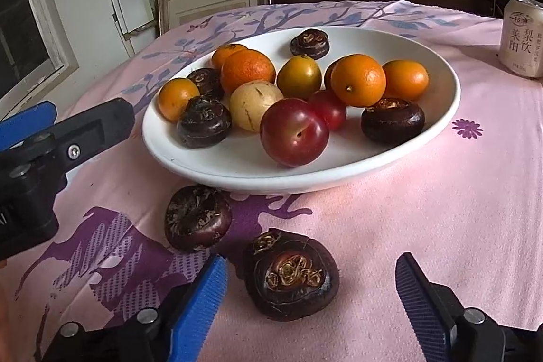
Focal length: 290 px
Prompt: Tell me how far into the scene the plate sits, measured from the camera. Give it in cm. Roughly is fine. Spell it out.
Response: nineteen centimetres

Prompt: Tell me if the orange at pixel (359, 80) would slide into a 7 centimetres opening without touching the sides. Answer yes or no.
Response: yes

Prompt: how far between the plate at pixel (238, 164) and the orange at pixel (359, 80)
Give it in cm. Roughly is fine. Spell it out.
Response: ten centimetres

